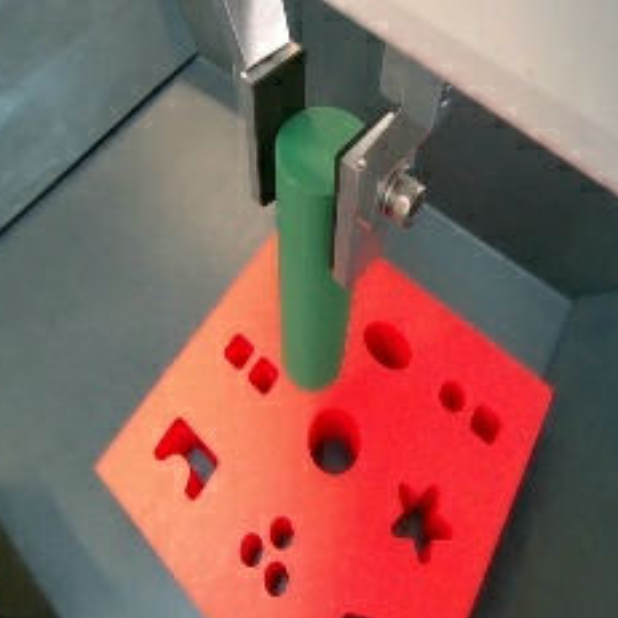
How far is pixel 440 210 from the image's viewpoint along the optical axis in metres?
0.428

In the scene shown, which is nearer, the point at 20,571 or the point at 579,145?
the point at 579,145

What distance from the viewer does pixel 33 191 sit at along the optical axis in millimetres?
442

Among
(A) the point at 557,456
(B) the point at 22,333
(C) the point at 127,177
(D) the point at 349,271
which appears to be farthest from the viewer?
(C) the point at 127,177

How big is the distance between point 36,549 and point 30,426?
0.079 metres

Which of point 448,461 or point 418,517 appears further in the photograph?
point 418,517

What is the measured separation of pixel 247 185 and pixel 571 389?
0.332 meters

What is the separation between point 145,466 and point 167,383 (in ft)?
0.153

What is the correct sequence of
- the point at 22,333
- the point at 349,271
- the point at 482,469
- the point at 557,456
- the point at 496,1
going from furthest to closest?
the point at 22,333 → the point at 557,456 → the point at 482,469 → the point at 349,271 → the point at 496,1

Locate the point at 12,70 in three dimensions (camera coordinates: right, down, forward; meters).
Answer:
(-0.319, -0.192, 0.430)

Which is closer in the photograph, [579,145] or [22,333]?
[579,145]

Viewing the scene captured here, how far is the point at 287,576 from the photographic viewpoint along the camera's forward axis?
0.283 m

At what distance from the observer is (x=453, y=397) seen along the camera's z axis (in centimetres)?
31.2

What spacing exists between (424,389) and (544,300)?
0.547ft

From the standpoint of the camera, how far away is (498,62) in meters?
0.066

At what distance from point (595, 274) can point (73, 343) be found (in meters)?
0.466

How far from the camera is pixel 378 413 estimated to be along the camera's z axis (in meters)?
0.296

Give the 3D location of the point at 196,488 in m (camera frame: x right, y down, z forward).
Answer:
(-0.079, 0.095, 0.293)

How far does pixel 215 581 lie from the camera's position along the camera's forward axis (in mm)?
254

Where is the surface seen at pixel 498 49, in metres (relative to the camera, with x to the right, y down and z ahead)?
(0.030, -0.031, 0.066)

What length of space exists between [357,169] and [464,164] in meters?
0.306

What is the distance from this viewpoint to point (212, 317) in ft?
1.075

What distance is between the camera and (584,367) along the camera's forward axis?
33.2 centimetres
